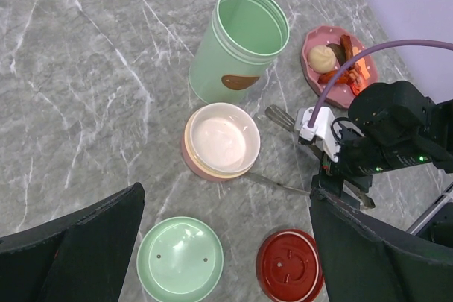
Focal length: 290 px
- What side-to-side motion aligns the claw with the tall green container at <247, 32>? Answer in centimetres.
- right: 1.7 centimetres
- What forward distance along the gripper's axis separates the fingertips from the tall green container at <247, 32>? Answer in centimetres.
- ~35.6 centimetres
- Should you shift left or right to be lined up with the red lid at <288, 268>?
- right
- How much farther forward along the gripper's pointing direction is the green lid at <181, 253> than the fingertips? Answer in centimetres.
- ~7.3 centimetres
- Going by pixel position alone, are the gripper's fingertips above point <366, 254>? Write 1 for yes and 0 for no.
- 1
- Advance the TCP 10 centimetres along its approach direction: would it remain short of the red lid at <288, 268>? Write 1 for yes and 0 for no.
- 0
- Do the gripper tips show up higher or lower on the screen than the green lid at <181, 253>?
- higher
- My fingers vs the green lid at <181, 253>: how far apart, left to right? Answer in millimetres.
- left: 72 millimetres
